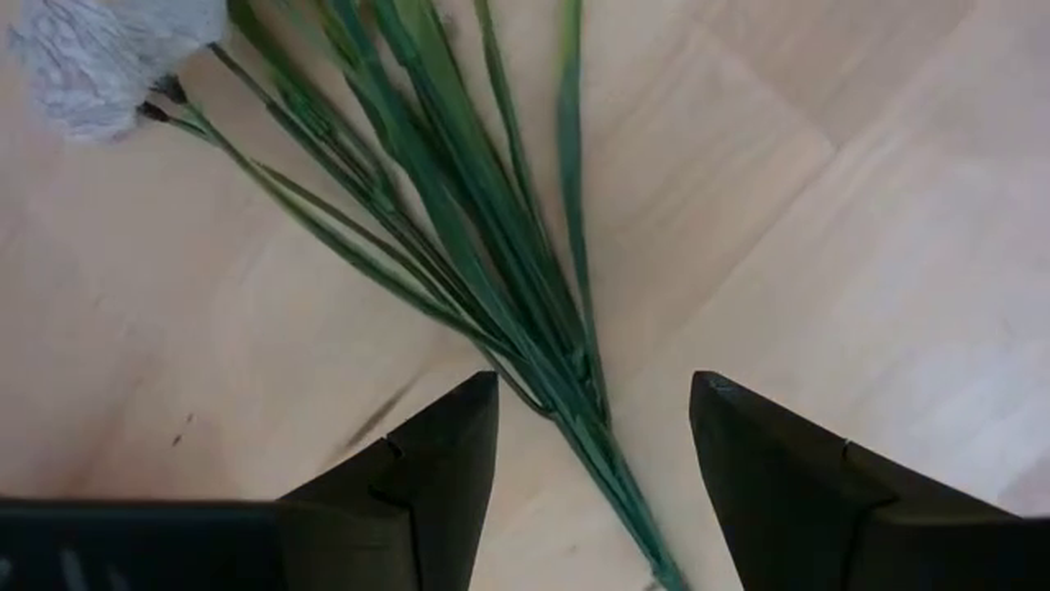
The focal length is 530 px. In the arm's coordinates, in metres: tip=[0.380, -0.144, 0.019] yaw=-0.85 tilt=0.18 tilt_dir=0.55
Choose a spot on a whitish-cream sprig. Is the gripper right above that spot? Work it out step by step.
Whitish-cream sprig: pixel (115, 59)
Spot straight below the gripper: (566, 358)
Offset right in the picture ~ -0.103 m
Offset up in the picture ~ 0.071 m
Picture right, in the arm's axes = (cos(yaw), sin(yaw)) = (cos(-0.85), sin(-0.85)) = (0.660, -0.751)
Picture up, in the arm's axes = (-sin(yaw), cos(yaw)) = (0.751, 0.660)
Move = offset right * picture right + offset up * picture up = -0.103 * (0.660, -0.751) + 0.071 * (0.751, 0.660) = (-0.015, 0.124) m
Target = tip + move = (0.380, -0.144) + (-0.015, 0.124) = (0.365, -0.020) m
Length of the move = sqrt((-0.015)**2 + 0.124**2) = 0.125 m
Lined up (within 0.02 m)? 0.125 >= 0.02, so no
